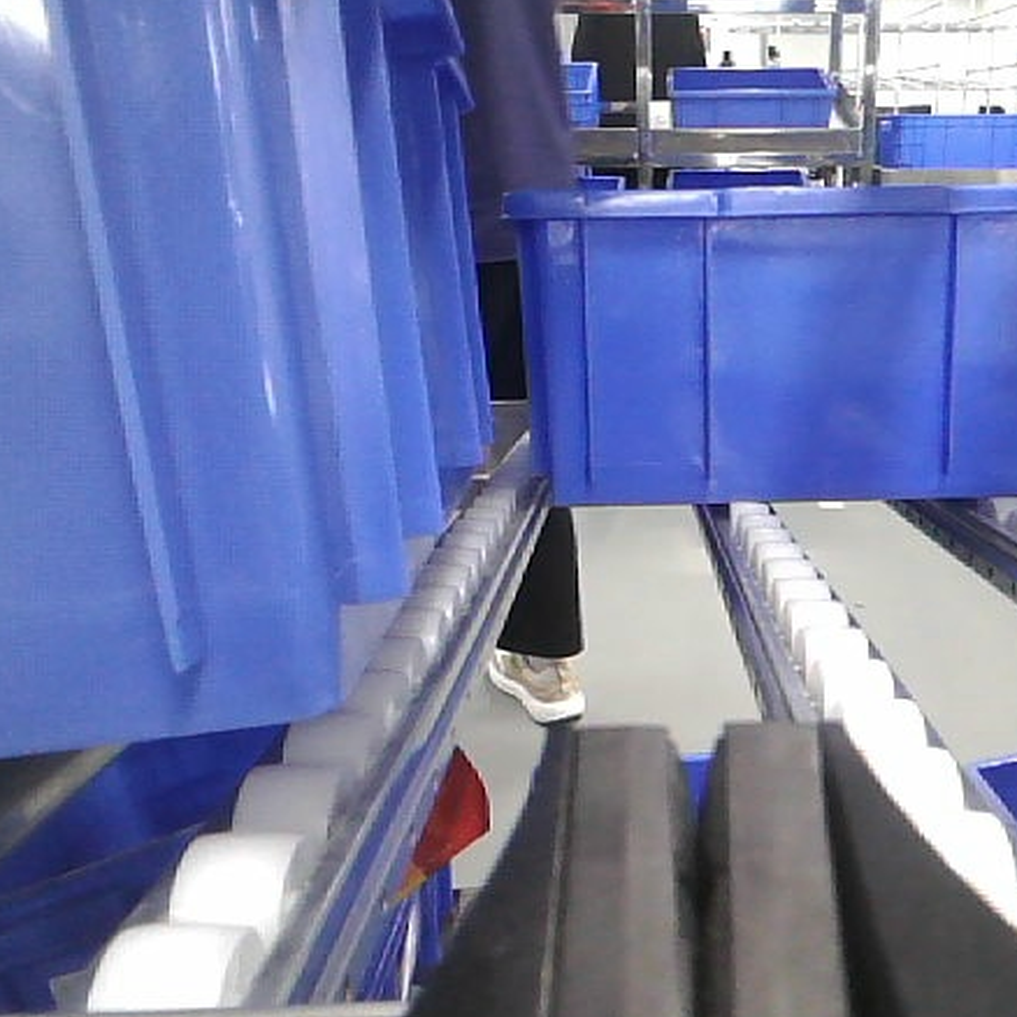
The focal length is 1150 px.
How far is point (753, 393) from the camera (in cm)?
64.0
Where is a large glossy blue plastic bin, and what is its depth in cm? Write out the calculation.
Position in the image: (781, 342)
Opposite edges: (826, 192), (832, 498)
Span in the image = √((832 - 826)² + (498 - 192)²) = 306 px
Real span ≈ 17.2 cm
Distance from the camera = focal length × real span / span in the image = 1150 × 17.2 / 306 = 64.6 cm
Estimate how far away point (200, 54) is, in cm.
21.3
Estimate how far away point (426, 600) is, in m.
0.476
